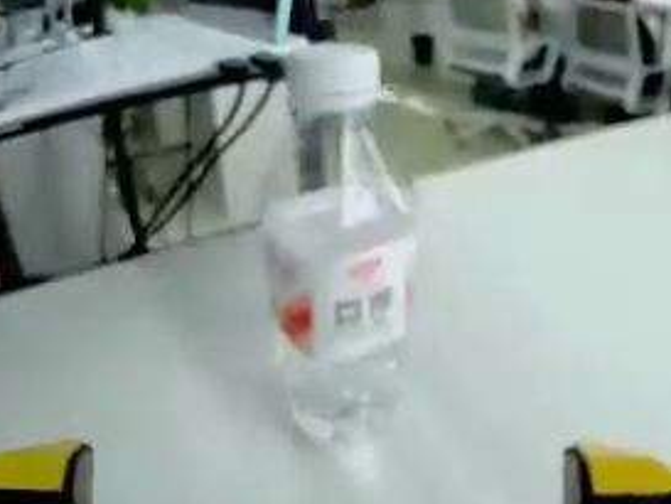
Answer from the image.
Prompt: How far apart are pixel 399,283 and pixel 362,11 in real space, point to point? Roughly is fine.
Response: 494 centimetres

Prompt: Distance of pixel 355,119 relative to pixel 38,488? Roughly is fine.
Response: 14 centimetres

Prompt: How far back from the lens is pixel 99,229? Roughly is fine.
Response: 159 centimetres

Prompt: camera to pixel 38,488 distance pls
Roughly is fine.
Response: 8 centimetres

